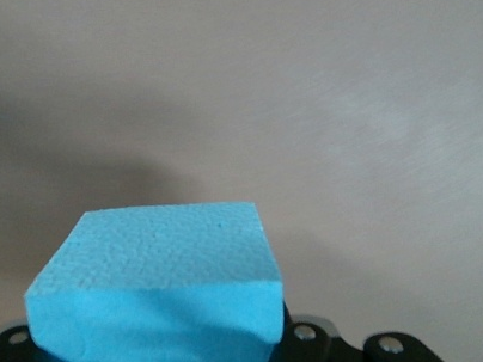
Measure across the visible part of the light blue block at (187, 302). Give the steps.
Real span ≈ 5.7 cm
Endpoints: (26, 302), (282, 302)
Apparent span = 282 - 26 = 256 px
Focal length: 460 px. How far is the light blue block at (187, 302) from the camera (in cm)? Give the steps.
Distance from the camera = focal length × real span / apparent span = 460 × 5.7 / 256 = 10.2 cm
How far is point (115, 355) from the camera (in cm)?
10.4
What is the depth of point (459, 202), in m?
0.23
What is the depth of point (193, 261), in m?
0.11
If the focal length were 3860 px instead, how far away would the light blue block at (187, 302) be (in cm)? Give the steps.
Distance from the camera = focal length × real span / apparent span = 3860 × 5.7 / 256 = 85.9 cm
